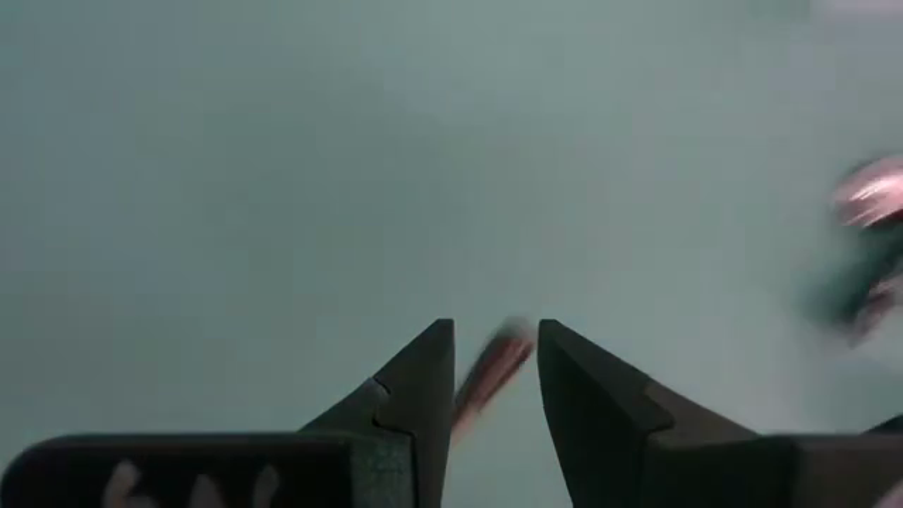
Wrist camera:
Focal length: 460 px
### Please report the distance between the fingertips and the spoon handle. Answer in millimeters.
~97 mm

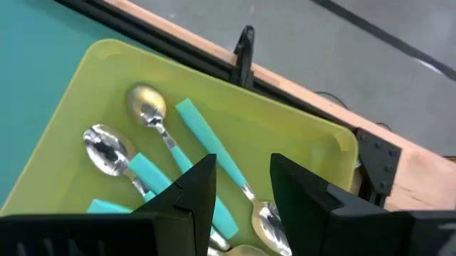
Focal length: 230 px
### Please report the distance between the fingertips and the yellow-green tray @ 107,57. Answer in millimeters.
~174 mm

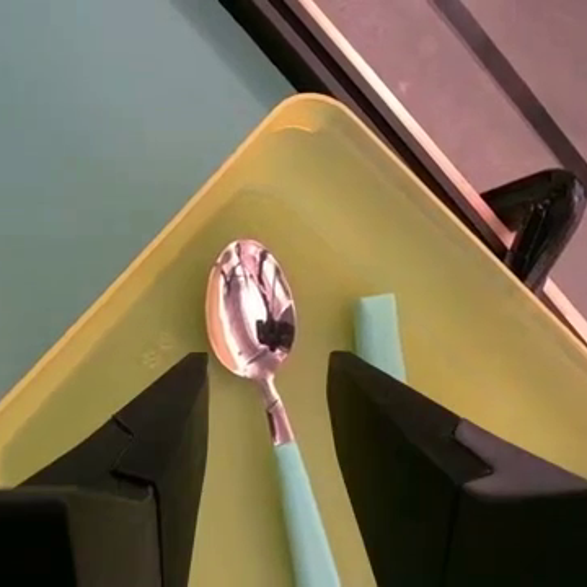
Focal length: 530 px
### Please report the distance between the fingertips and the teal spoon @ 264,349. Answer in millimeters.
~85 mm

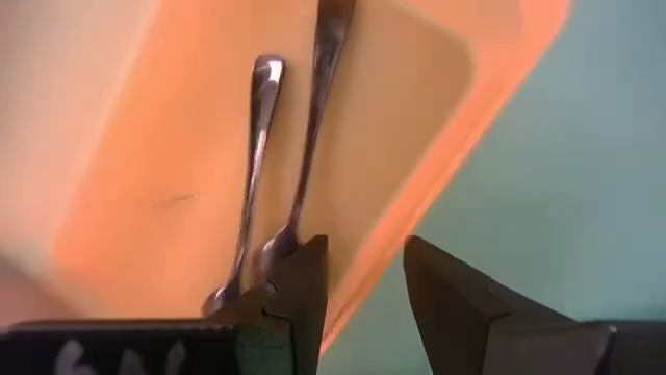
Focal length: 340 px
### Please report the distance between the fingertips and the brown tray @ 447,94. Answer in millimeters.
~94 mm

